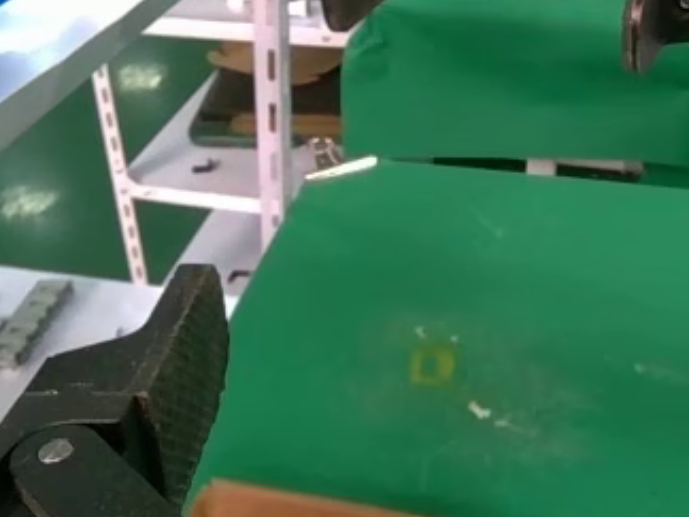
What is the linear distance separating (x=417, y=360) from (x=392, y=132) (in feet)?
2.735

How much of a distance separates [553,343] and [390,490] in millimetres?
194

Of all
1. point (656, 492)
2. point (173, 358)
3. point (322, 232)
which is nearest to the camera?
point (173, 358)

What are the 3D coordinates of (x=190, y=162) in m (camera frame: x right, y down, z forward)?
(-0.295, -0.189, 1.853)

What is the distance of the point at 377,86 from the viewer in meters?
1.494

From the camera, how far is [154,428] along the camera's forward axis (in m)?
0.122

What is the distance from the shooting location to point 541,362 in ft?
2.305

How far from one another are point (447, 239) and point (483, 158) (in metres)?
0.675

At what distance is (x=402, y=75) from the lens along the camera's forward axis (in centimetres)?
148.9

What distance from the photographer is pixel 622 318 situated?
74.5cm

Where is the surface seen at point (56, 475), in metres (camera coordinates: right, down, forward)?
(-0.031, 0.024, 0.105)

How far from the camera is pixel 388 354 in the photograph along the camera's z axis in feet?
2.345

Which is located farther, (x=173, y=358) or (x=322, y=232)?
(x=322, y=232)

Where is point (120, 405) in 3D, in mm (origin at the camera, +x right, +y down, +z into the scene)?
(-27, 18, 119)

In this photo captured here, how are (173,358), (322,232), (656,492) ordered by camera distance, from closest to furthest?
1. (173,358)
2. (656,492)
3. (322,232)

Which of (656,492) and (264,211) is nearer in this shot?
(656,492)

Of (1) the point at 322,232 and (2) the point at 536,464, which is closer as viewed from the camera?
(2) the point at 536,464

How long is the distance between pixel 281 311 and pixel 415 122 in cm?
79.5

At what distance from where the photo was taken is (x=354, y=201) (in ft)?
2.919

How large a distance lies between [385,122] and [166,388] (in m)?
1.390

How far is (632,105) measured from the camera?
1.442m

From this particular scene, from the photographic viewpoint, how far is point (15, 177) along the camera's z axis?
8.758 feet

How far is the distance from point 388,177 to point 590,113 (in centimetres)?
65.2
